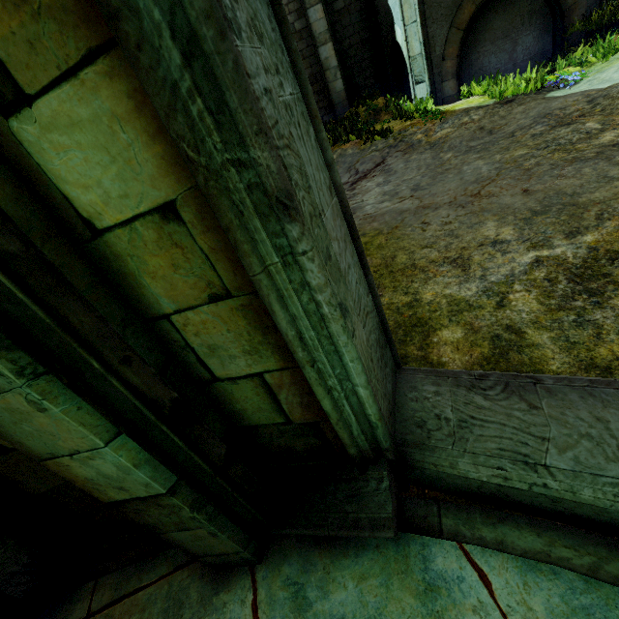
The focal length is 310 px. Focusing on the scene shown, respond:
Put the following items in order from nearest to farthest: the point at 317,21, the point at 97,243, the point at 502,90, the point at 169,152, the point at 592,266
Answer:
the point at 169,152 → the point at 97,243 → the point at 592,266 → the point at 502,90 → the point at 317,21

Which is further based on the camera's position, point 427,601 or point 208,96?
point 427,601

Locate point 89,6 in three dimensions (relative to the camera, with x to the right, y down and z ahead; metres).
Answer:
(-0.50, -0.70, 0.71)

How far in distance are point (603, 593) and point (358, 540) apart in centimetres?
105

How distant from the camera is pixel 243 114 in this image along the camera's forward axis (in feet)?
2.56

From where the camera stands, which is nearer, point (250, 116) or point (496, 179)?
point (250, 116)

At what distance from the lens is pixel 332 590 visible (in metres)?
1.61

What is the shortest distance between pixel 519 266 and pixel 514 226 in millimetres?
755

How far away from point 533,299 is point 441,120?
22.0 feet

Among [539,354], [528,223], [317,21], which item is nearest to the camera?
[539,354]

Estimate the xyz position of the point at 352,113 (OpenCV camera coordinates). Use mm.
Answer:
(1600, -7282, 11508)

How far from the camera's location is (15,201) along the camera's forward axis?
96 cm

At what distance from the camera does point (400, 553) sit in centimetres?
162

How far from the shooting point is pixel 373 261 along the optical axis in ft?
13.3

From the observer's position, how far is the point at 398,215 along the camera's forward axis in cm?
477

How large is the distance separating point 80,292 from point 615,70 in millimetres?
9490

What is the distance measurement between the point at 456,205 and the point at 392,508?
3.99 metres

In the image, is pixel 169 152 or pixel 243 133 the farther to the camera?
pixel 169 152

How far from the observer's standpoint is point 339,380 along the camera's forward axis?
4.47 ft

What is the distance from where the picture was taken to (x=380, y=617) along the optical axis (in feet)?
4.80

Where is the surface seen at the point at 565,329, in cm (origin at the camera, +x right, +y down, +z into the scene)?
(195, 15, 236)

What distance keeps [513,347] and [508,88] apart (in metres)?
7.25

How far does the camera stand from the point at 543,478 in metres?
1.43
